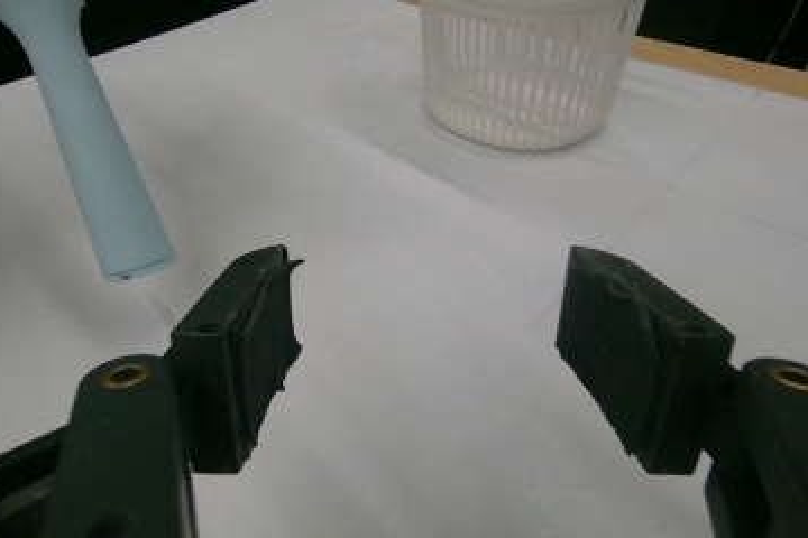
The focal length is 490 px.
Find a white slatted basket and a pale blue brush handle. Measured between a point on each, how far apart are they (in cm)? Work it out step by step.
White slatted basket: pixel (526, 57), depth ≈ 26.1 cm
Pale blue brush handle: pixel (129, 236), depth ≈ 18.8 cm
Gap across the image ≈ 20.2 cm
Depth gap = 26.1 - 18.8 = 7.3 cm
Straight-line distance = √(gap across the image² + depth gap²) = √(20.2² + 7.3²) = 21.5 cm
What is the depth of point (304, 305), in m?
0.23
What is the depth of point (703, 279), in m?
0.22
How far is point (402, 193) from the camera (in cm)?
28.6
